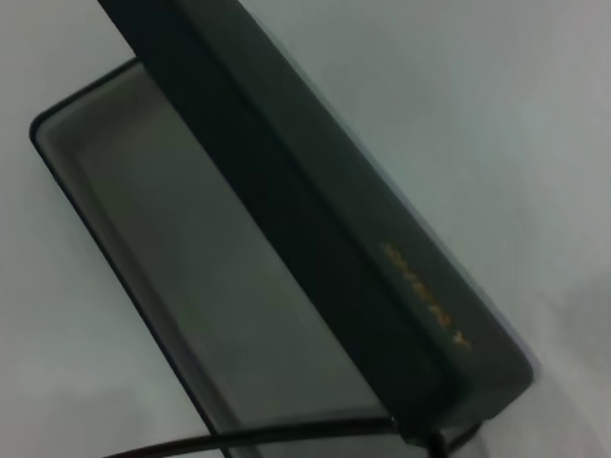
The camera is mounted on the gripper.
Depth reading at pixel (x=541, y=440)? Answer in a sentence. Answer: The z-distance from the camera to pixel (x=541, y=440) is 246 mm.
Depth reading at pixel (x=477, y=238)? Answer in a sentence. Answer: The z-distance from the camera to pixel (x=477, y=238) is 268 mm.
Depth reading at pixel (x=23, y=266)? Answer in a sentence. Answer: The z-distance from the camera to pixel (x=23, y=266) is 273 mm.
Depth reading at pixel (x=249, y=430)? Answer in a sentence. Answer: The z-distance from the camera to pixel (x=249, y=430) is 254 mm.
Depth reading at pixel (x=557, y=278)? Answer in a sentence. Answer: The z-distance from the camera to pixel (x=557, y=278) is 263 mm.
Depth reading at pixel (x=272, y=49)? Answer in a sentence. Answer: The z-distance from the camera to pixel (x=272, y=49) is 284 mm.
